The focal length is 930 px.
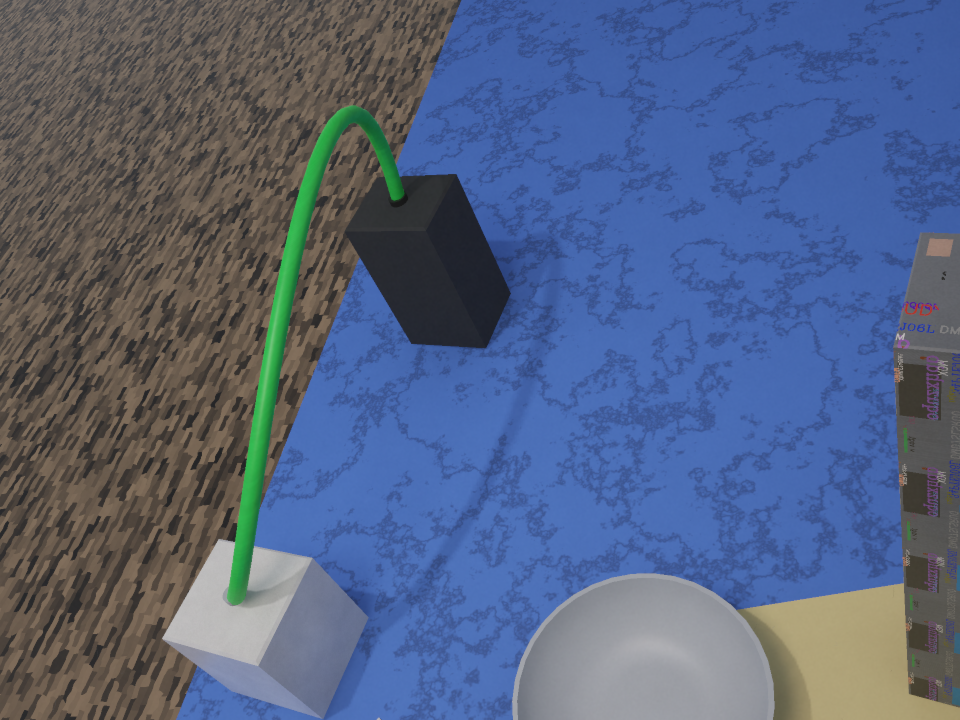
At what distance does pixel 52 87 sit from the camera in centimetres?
387.9

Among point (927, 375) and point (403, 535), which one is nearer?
point (927, 375)

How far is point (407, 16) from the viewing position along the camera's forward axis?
124.57 inches

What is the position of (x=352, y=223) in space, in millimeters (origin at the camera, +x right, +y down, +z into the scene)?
(-100, -107, 730)

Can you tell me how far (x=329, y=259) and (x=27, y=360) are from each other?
0.921 m

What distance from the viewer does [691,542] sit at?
1.995 ft

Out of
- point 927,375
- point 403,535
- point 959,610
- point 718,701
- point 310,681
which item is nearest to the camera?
point 927,375

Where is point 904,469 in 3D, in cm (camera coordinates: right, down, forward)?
(16.0, 4.1, 35.0)

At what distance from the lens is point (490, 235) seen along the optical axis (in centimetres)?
88.9

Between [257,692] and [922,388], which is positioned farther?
[257,692]

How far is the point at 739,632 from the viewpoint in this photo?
1.727 ft

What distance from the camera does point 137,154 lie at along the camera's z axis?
318.7cm

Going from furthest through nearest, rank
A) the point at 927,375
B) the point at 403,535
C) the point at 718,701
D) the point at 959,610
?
the point at 403,535 → the point at 718,701 → the point at 959,610 → the point at 927,375

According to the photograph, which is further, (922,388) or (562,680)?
(562,680)

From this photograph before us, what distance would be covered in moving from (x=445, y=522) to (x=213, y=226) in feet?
7.250

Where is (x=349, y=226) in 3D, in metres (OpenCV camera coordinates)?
(-0.102, -0.104, 0.729)

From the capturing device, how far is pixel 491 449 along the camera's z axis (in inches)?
28.23

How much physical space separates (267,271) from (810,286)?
1934 millimetres

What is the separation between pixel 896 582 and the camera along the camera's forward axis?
1.792ft

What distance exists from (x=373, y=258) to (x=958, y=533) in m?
0.489

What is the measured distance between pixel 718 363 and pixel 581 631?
0.776 ft

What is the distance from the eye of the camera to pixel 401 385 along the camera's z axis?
797 mm

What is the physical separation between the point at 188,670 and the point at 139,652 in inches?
5.22
